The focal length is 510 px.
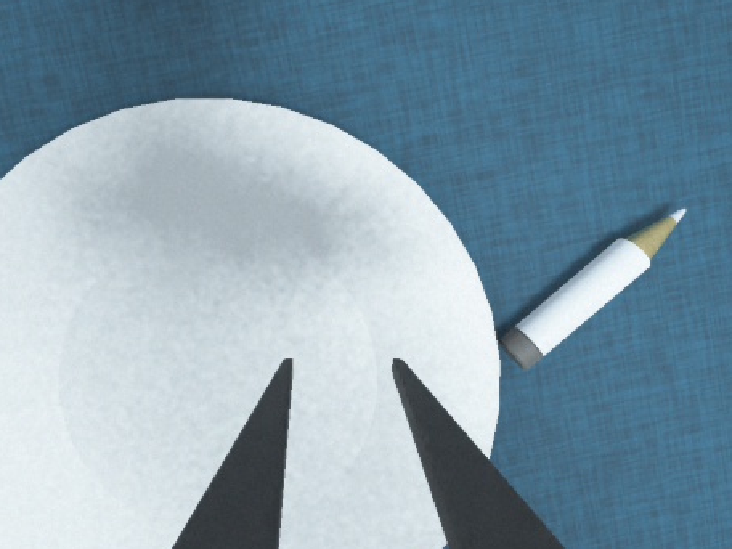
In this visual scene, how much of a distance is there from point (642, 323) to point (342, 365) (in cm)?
15.2

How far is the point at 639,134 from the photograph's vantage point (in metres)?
0.25

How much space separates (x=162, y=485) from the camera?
0.24 m

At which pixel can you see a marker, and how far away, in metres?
[586, 292], 0.242 metres

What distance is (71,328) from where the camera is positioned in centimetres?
22.7

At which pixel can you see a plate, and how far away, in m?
(170, 345), 0.234 m

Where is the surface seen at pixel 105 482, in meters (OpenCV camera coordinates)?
(-0.127, 0.101, 0.238)

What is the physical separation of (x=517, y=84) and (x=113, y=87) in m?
0.19

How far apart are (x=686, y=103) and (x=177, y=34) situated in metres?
0.24

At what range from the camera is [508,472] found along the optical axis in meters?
0.27

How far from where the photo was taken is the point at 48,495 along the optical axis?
23.0 cm

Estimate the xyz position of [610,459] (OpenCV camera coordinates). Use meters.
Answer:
(0.124, 0.095, 0.273)

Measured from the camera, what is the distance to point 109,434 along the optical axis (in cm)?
23.5

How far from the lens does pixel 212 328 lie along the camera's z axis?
0.24m

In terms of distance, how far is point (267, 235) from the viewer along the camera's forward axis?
0.767ft

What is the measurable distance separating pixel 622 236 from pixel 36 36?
291 mm
